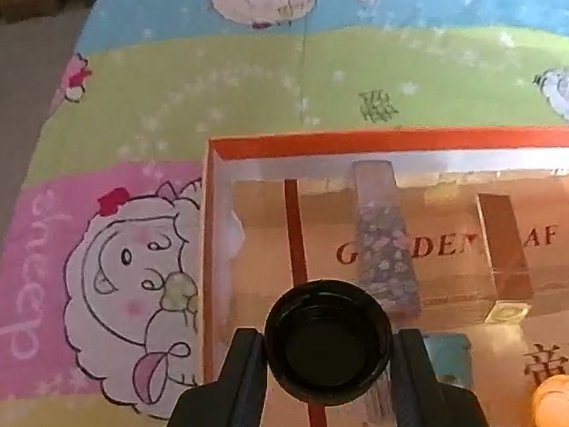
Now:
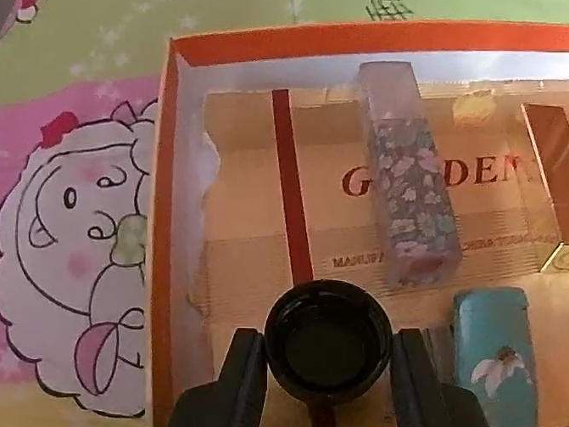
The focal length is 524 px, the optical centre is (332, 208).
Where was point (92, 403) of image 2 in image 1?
[147, 410]
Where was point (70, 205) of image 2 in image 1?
[127, 263]
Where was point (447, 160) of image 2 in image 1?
[416, 237]
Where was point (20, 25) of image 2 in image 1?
[69, 104]
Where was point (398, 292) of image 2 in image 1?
hidden
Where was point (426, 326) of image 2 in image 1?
hidden
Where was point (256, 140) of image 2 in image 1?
[272, 220]
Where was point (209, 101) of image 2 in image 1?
[235, 187]
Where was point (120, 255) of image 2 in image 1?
[168, 302]
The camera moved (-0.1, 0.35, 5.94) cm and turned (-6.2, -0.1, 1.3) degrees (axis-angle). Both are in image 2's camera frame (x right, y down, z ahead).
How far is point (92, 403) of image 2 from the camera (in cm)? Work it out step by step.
In image 1: (147, 410)
Lens distortion: too large to triangulate
Estimated depth ~ 13.3 cm
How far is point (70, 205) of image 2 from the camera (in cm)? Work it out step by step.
In image 1: (127, 263)
Lens distortion: too large to triangulate
Estimated depth ~ 17.1 cm
